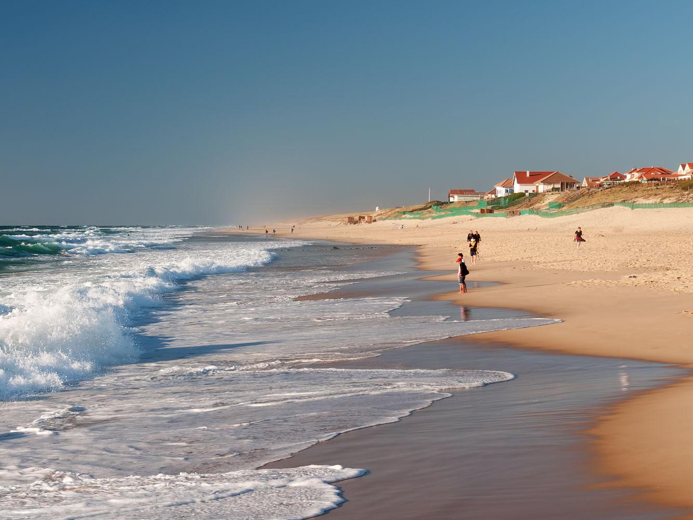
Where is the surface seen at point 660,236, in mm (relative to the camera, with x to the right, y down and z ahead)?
(18717, -1370, 45949)

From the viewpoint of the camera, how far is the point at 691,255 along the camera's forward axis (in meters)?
29.2

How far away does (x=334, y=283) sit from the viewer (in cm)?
2671

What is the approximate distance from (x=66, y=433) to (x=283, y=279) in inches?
860

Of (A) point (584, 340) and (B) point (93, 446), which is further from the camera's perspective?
(A) point (584, 340)

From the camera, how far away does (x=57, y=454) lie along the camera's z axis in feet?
22.7

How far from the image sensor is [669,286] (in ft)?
61.6

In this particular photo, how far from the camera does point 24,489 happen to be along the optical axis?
589 cm

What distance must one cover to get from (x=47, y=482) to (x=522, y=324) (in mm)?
10786

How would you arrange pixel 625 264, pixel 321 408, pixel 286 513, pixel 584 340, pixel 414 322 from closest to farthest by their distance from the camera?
pixel 286 513, pixel 321 408, pixel 584 340, pixel 414 322, pixel 625 264

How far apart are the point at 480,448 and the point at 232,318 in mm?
11270

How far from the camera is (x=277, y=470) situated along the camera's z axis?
6.32 meters

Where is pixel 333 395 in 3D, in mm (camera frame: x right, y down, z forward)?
(-164, 1674, 9240)

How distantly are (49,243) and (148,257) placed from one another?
91.7ft

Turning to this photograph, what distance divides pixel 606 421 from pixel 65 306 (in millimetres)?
12439

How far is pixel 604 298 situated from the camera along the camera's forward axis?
17791 millimetres

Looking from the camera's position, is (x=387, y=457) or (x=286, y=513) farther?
(x=387, y=457)

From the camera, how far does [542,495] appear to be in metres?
5.51

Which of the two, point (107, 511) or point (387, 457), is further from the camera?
point (387, 457)

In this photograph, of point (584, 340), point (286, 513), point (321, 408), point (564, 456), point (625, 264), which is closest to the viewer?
point (286, 513)

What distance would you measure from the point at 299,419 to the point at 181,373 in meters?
3.50

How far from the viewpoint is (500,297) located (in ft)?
65.2

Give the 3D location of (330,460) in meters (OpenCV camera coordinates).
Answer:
(-0.15, 1.77, 6.60)
